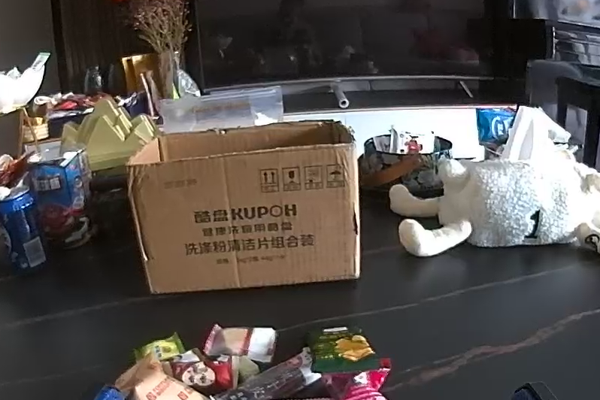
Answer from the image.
**Before I pick it up, is the cardboard box at 233,208 wider than 330mm?**
no

**Which is at a greater distance from the camera, the white plush toy at 546,198 or the cardboard box at 233,208?**
The white plush toy sits farther back.

